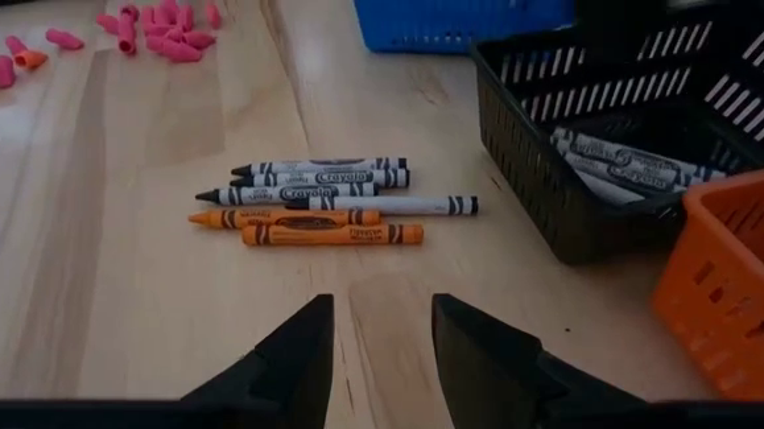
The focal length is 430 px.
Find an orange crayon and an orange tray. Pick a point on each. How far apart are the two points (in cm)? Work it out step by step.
Orange crayon: pixel (260, 235), depth ≈ 19.6 cm
Orange tray: pixel (711, 302), depth ≈ 13.5 cm
Gap across the image ≈ 15.9 cm
Depth gap = 19.6 - 13.5 = 6.1 cm
Distance = √(gap across the image² + depth gap²) = √(15.9² + 6.1²) = 17.0 cm
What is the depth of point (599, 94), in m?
0.23
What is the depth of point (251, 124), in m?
0.26
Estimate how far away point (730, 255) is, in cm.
12.1
